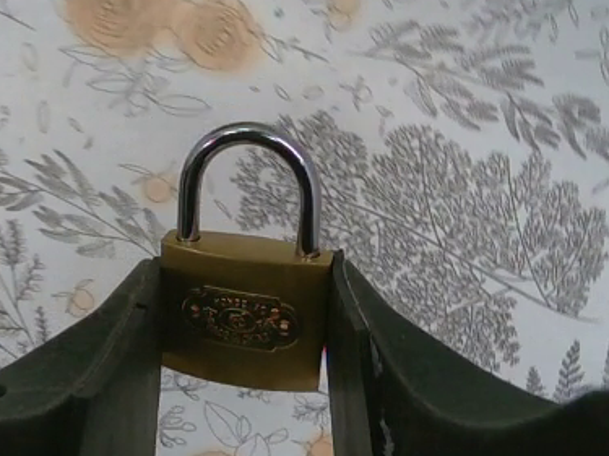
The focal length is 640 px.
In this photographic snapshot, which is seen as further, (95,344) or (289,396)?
(289,396)

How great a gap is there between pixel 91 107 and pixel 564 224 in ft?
0.65

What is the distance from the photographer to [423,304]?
0.902 feet

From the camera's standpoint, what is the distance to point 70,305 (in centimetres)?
27.4

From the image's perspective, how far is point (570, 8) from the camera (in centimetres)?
24.5

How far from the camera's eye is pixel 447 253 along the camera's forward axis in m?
0.27

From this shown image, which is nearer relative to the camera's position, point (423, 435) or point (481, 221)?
point (423, 435)

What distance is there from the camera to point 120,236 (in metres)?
0.27

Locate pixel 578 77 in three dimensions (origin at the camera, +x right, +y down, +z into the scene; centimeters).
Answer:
(10.6, -5.9, 25.2)

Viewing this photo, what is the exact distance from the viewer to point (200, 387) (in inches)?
11.17

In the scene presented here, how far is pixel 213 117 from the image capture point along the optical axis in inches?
9.99

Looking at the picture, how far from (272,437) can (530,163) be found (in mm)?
162

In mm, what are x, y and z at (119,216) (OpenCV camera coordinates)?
(-78, -5, 264)

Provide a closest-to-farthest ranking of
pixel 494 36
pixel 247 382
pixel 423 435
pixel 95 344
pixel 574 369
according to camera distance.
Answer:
pixel 423 435, pixel 95 344, pixel 247 382, pixel 494 36, pixel 574 369

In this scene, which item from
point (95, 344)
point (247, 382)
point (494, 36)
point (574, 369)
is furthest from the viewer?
point (574, 369)

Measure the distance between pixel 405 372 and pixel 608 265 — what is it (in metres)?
0.22

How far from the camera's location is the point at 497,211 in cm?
26.5

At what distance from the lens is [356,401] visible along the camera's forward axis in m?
0.10

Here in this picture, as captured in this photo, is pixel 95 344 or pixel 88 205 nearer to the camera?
pixel 95 344

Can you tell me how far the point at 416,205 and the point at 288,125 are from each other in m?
0.06

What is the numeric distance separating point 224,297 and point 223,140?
33mm

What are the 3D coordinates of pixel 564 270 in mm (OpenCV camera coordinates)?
(106, 17, 272)

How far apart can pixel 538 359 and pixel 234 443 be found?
0.14m
